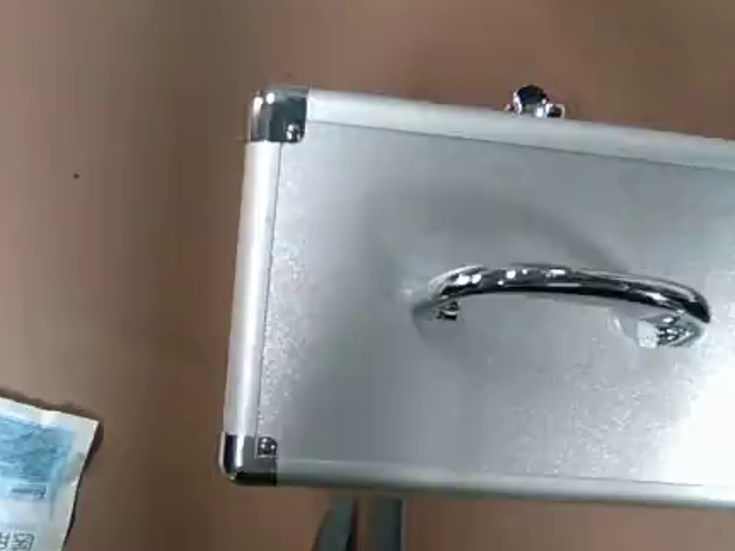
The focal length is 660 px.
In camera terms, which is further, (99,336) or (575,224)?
(99,336)

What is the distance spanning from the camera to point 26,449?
0.400 metres

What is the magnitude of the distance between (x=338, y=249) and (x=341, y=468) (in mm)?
87

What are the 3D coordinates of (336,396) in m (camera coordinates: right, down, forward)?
(-0.012, 0.048, 0.262)

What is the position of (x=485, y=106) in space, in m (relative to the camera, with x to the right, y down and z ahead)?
(0.073, -0.104, 0.412)

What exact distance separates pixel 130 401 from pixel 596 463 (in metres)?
0.281

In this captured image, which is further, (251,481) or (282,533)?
(282,533)

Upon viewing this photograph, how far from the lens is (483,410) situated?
10.39 inches

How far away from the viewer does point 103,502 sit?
412 mm

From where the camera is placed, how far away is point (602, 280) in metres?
0.256

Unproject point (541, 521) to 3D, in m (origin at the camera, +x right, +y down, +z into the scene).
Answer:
(0.115, 0.163, 0.424)

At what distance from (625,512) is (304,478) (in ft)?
0.879

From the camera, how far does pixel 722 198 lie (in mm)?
263

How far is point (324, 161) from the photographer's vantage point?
258 millimetres

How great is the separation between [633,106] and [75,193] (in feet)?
1.137

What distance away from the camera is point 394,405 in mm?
263

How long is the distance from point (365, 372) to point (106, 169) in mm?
234

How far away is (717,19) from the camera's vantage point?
0.416 m

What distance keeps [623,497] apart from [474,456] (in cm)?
6.7

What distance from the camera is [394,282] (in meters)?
0.261
